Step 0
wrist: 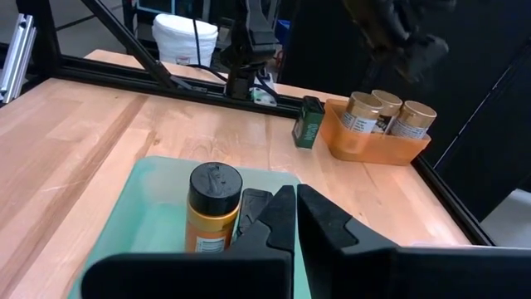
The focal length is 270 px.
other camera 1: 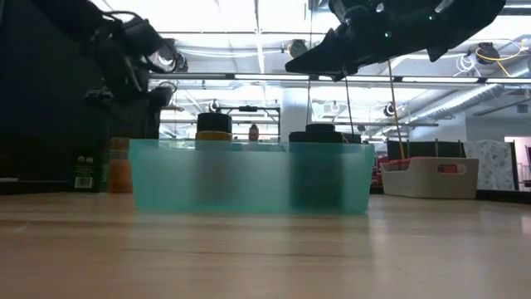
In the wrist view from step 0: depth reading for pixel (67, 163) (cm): 34.7
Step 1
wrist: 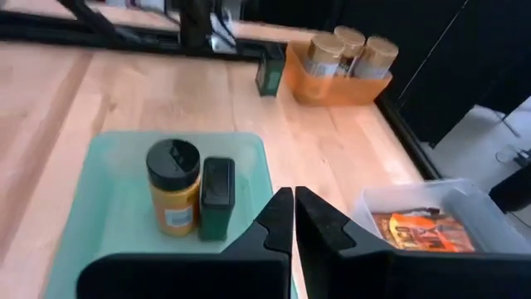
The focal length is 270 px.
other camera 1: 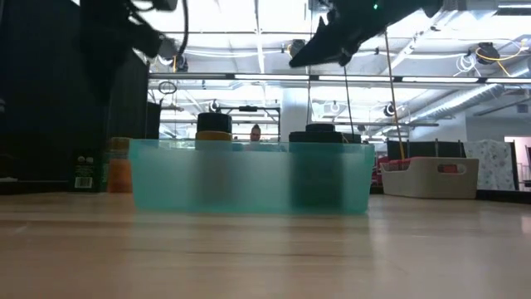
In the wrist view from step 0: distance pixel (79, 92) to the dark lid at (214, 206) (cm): 43.3
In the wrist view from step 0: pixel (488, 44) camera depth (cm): 103.9
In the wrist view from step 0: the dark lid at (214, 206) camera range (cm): 21.7
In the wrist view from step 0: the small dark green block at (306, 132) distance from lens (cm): 48.0
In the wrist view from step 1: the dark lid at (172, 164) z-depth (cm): 22.5
